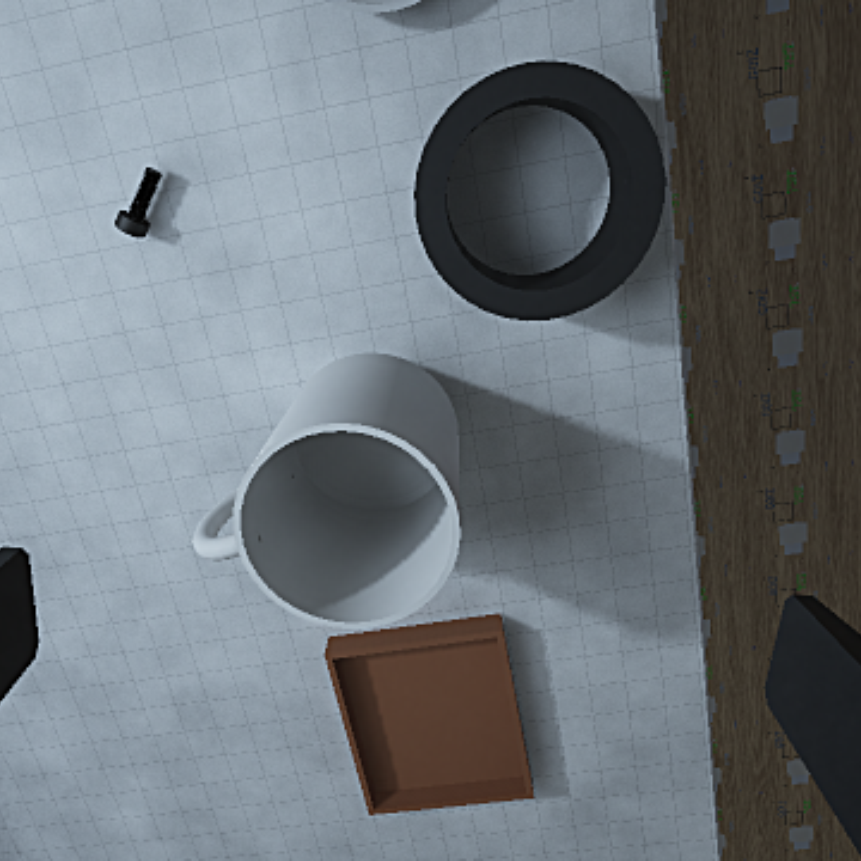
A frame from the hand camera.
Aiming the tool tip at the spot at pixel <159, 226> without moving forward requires 13 cm left and 4 cm up.
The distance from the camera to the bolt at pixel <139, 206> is 36 cm.
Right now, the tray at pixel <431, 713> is 38 cm from the gripper tips.
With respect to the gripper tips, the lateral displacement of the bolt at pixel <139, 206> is 13 cm left.
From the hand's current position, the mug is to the left.
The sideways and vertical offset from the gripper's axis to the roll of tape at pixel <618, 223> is 9 cm right and 4 cm up.
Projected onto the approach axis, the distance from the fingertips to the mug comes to 29 cm.
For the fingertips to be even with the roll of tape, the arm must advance 25 cm.
